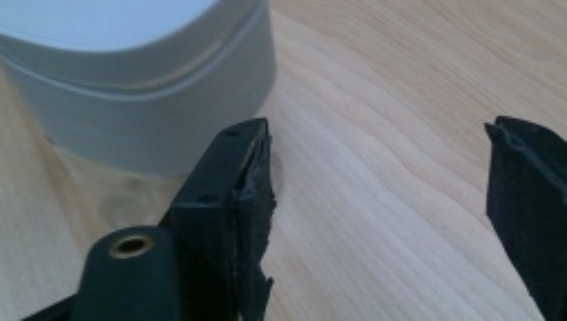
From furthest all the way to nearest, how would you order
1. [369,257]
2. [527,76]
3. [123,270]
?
[527,76]
[369,257]
[123,270]

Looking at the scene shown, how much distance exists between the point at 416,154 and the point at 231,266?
0.184m

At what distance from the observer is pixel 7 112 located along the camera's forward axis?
0.276 meters

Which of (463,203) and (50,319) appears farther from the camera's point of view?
(463,203)

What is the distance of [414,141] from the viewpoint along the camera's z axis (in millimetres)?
248

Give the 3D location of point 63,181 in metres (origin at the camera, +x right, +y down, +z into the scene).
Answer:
(-0.103, 0.009, 0.246)

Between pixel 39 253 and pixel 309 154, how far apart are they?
12.6cm

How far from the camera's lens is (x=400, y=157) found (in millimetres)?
243

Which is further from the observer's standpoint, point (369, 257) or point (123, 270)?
point (369, 257)

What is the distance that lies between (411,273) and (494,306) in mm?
36

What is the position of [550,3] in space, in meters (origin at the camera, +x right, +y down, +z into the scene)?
(0.187, -0.110, 0.313)

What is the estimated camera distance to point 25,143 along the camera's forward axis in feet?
0.857

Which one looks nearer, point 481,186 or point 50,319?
point 50,319

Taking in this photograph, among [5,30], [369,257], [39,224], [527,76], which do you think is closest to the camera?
[5,30]

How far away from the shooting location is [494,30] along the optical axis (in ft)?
0.983

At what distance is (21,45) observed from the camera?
5.41 inches

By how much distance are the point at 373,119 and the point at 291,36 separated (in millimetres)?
84

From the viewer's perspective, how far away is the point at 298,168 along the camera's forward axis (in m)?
0.242

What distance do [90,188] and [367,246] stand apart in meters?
0.133

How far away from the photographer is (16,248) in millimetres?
226

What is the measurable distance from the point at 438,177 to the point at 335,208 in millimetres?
54

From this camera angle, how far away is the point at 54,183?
9.64 inches

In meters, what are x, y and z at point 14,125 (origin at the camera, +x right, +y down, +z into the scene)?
(-0.139, -0.019, 0.269)
